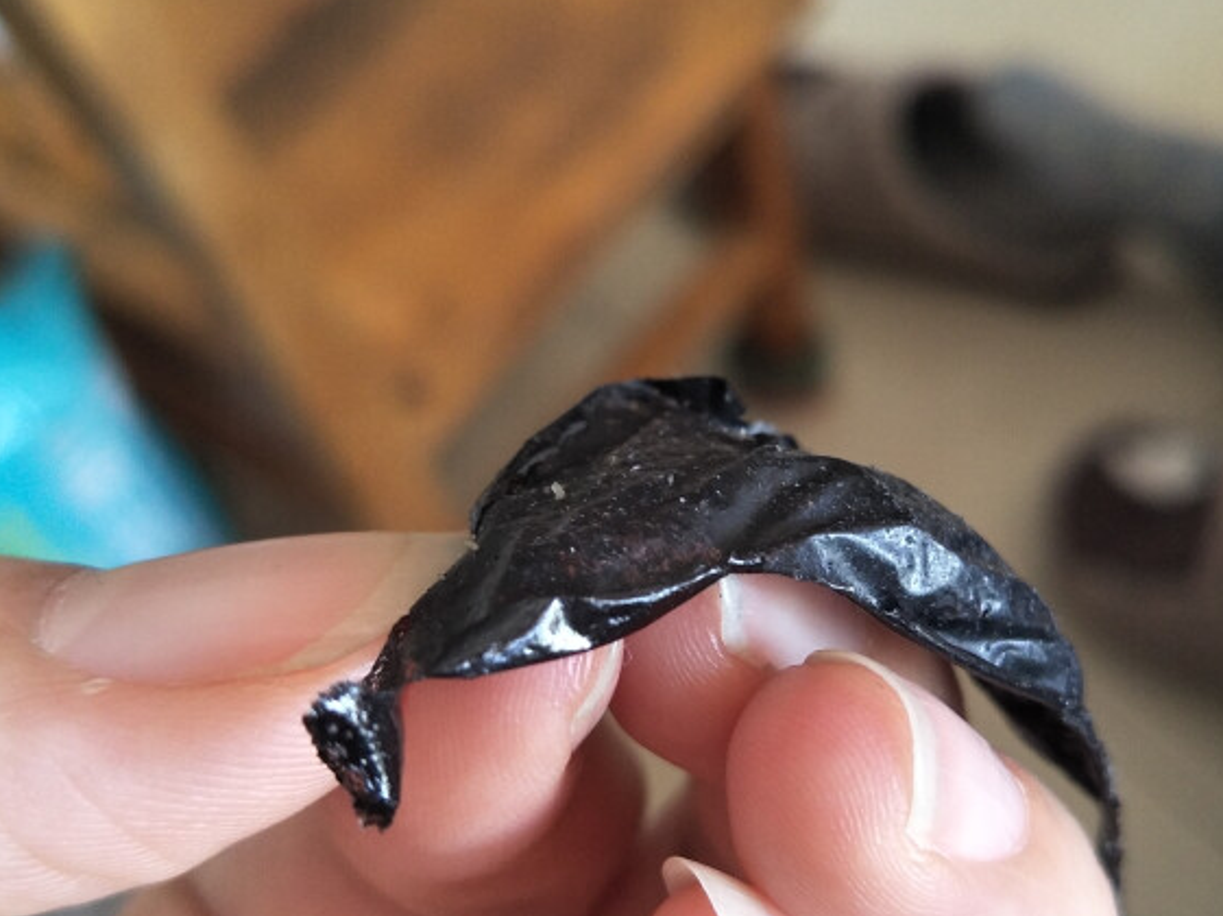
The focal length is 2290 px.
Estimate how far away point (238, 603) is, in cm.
62.8
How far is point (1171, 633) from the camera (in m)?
1.19
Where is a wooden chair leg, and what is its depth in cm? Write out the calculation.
Pixel: (785, 262)
Edge pixels: (759, 77), (785, 391)
Size in the image = √((785 - 759)² + (391 - 77)²) = 315 px
Actual size ≈ 17.9 cm
Distance = focal length × actual size / size in the image = 2290 × 17.9 / 315 = 130.1 cm
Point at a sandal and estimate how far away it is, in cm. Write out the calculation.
Pixel: (931, 184)
Edge pixels: (783, 101), (1110, 280)
Size in the image = √((1110 - 783)² + (280 - 101)²) = 373 px
Actual size ≈ 22.2 cm
Distance = focal length × actual size / size in the image = 2290 × 22.2 / 373 = 136.3 cm
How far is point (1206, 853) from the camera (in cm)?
111.6
